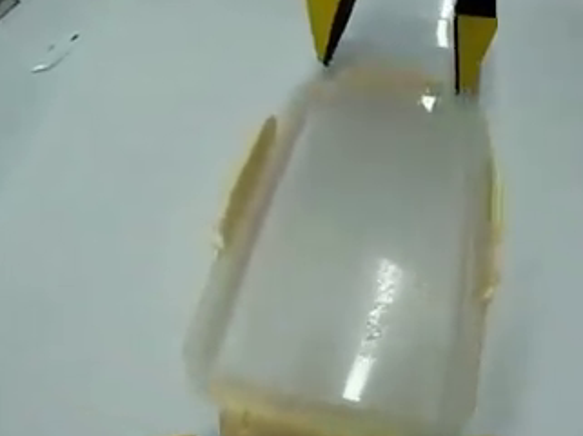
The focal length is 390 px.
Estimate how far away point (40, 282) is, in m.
0.167
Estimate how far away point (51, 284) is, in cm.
16.6
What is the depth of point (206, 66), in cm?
23.7
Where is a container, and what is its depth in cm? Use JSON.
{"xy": [335, 344], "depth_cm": 14.6}
